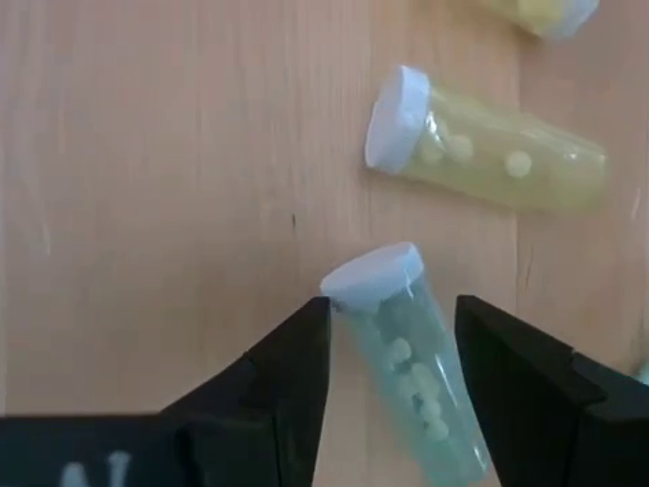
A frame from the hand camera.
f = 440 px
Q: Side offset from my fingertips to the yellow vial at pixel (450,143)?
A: 13 mm right
